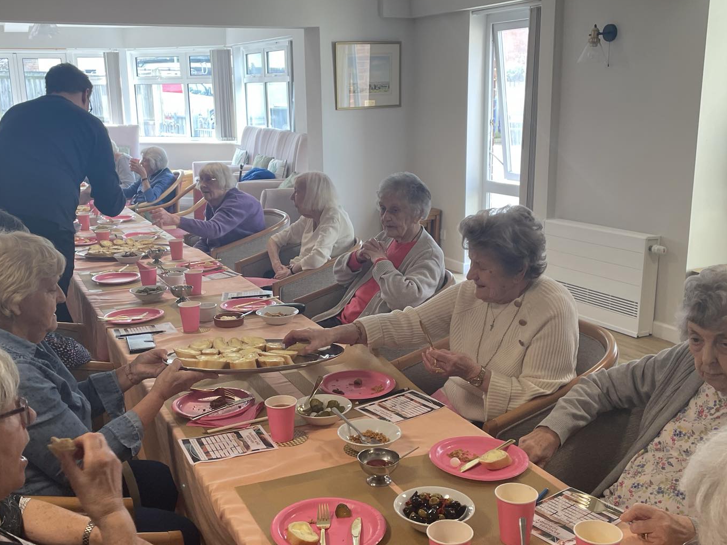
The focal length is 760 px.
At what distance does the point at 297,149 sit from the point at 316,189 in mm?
4374

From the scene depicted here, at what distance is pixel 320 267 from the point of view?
4.01m

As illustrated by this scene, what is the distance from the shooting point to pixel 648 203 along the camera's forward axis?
16.7 feet

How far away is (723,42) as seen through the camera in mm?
4669

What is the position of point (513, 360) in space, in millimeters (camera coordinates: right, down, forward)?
(447, 265, 2289)

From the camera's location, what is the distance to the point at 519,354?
2.28 m

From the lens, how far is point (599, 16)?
526 cm

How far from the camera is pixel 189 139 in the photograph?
11814mm

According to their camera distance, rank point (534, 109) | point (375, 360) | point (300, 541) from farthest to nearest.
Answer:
point (534, 109) → point (375, 360) → point (300, 541)

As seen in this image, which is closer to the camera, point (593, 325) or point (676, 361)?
point (676, 361)

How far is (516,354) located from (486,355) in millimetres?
112

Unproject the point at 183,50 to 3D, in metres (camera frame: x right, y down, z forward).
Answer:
(-2.74, -3.36, 11.55)

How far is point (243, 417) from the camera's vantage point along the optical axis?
1.97 m

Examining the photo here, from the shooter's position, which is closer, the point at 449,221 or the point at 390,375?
the point at 390,375

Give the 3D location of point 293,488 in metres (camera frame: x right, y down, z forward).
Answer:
(-0.15, 0.46, 1.59)

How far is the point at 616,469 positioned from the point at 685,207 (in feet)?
11.0

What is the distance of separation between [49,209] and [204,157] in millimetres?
8290

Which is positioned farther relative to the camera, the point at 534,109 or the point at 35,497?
the point at 534,109

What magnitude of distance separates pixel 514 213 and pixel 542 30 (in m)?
3.76

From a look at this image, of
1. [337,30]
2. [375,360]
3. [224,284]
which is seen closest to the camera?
[375,360]

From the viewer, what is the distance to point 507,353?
2.31 m

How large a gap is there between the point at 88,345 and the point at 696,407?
2.55 metres

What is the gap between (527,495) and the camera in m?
1.34
